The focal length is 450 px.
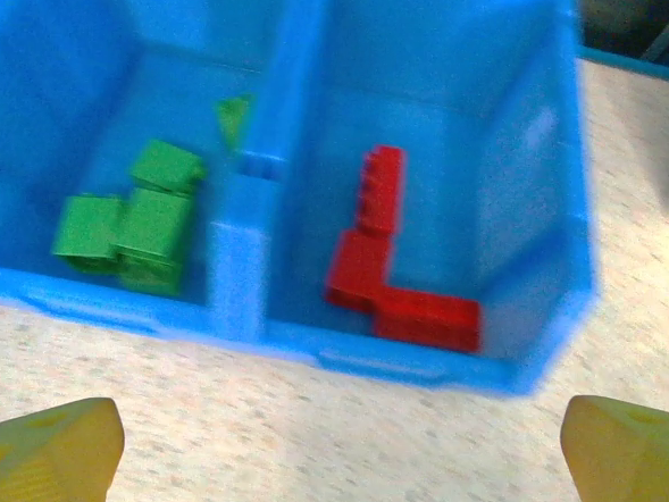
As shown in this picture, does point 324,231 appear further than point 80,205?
Yes

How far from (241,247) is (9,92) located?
163 mm

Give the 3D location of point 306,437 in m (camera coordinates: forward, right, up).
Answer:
(0.257, -0.017, -0.109)

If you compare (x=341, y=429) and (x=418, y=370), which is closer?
(x=418, y=370)

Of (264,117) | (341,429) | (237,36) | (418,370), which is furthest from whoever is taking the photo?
(237,36)

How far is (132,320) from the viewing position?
0.232m

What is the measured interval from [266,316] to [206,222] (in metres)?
0.106

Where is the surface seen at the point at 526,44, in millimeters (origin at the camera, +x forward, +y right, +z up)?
(280, 121, 130)

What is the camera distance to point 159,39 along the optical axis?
0.341 m

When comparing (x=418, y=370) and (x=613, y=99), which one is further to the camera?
(x=613, y=99)

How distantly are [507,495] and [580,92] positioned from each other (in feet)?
0.746

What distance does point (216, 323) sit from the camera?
212mm

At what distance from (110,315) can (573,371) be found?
0.920ft

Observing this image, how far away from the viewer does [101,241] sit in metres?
0.257

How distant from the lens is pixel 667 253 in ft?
1.072

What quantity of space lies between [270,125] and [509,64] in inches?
7.22

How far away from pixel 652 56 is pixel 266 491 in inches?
19.80

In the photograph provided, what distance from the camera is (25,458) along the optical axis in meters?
0.066

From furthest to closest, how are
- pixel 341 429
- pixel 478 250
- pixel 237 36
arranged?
pixel 237 36 > pixel 478 250 > pixel 341 429

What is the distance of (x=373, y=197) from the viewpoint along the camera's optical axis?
0.285m

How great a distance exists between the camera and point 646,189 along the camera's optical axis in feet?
1.146

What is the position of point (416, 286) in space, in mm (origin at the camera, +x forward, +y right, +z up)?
(297, 55, -24)

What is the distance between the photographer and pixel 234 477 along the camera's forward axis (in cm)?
24.6
